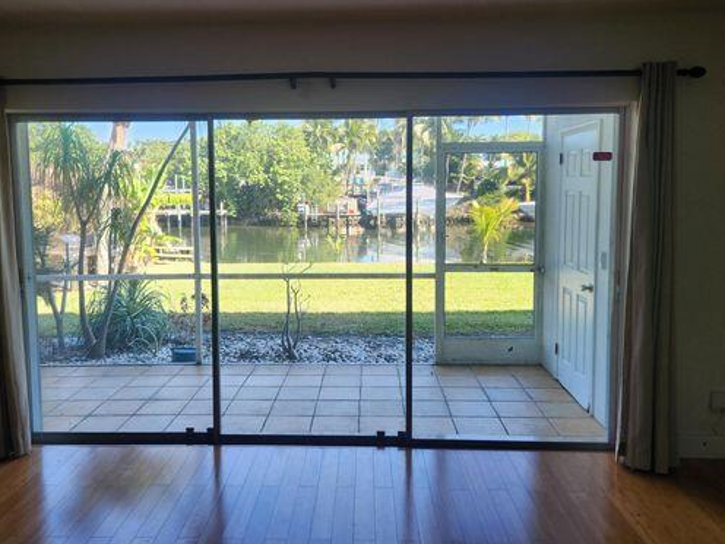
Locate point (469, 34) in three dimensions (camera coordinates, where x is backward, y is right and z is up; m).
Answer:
(-2.97, 0.59, 1.30)

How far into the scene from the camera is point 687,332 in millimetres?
3134

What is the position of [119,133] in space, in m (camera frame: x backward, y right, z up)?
(-3.35, -1.51, 0.86)

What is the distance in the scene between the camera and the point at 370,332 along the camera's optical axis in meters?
4.33

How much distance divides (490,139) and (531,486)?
2.84 meters

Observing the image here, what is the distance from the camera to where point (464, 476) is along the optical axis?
300cm

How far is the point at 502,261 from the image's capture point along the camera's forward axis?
4.84 m

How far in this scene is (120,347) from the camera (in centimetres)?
373

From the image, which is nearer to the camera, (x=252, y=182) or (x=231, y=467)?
(x=231, y=467)

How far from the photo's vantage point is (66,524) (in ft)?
8.29

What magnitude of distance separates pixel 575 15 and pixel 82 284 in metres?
3.36

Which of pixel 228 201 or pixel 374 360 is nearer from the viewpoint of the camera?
pixel 228 201

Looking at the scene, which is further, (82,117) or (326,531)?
(82,117)

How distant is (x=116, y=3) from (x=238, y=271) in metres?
1.83

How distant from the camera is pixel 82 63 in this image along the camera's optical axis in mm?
3005

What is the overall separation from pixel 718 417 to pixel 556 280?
1.57m

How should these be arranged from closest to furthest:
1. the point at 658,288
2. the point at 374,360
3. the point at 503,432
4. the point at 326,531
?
the point at 326,531, the point at 658,288, the point at 503,432, the point at 374,360

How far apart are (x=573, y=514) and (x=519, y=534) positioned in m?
0.33

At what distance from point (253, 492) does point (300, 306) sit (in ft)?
5.27

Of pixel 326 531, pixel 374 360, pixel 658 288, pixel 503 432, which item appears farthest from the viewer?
pixel 374 360

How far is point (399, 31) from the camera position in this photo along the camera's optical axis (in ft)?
9.74

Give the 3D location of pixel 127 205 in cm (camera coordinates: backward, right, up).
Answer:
(-355, -153, 44)

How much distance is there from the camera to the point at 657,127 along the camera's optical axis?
9.32 feet
